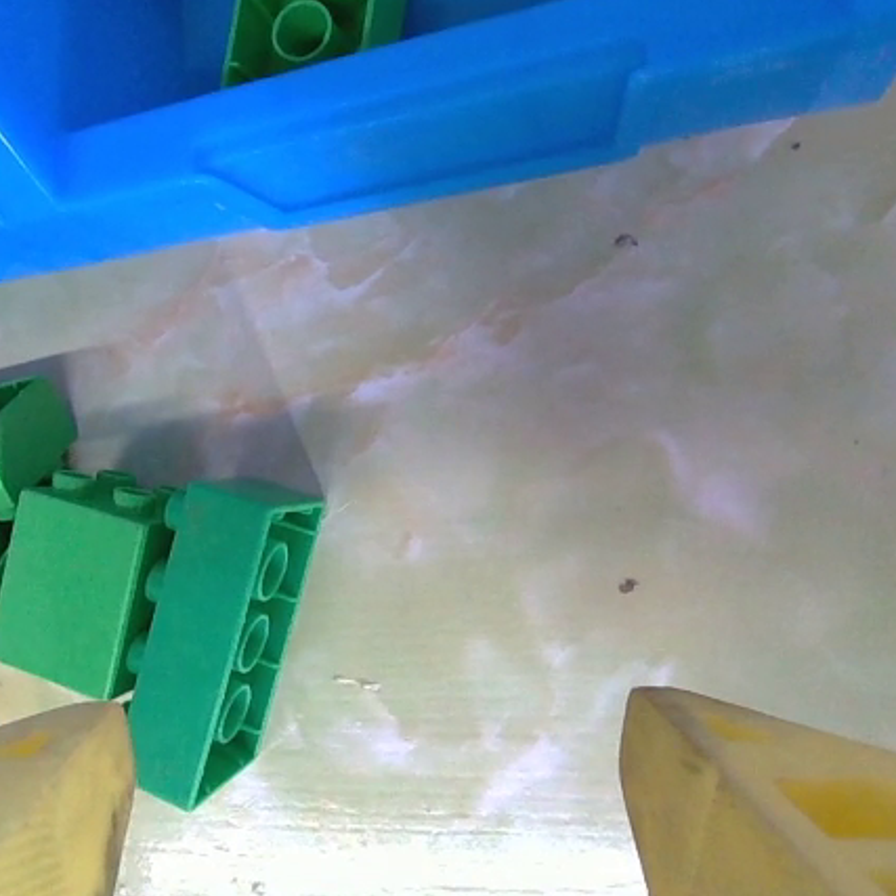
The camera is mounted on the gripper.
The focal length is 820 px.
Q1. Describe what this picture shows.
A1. Several green toy building bricks lie on a marbled surface and in a blue plastic bin, with two yellowish gripper fingers at the bottom.

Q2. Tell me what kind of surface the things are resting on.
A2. They are on a pale, marble-patterned surface.

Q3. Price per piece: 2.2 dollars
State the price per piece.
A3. The price is 2.2 dollars per piece.

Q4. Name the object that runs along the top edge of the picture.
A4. A blue plastic bin

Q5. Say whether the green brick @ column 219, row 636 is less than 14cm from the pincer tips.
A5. yes

